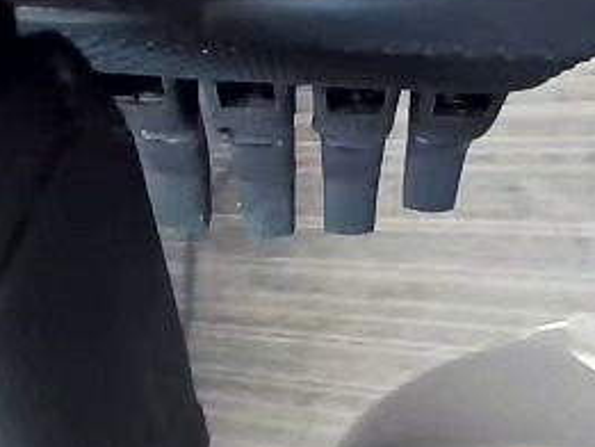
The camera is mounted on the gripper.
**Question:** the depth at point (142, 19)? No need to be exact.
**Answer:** In camera coordinates, point (142, 19) has a depth of 0.07 m.

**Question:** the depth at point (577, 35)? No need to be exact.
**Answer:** In camera coordinates, point (577, 35) has a depth of 0.07 m.

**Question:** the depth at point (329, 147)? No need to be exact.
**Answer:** In camera coordinates, point (329, 147) has a depth of 0.13 m.

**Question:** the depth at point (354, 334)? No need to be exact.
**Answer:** In camera coordinates, point (354, 334) has a depth of 0.79 m.

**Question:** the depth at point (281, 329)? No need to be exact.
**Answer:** In camera coordinates, point (281, 329) has a depth of 0.84 m.

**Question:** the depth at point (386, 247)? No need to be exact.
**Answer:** In camera coordinates, point (386, 247) has a depth of 0.77 m.

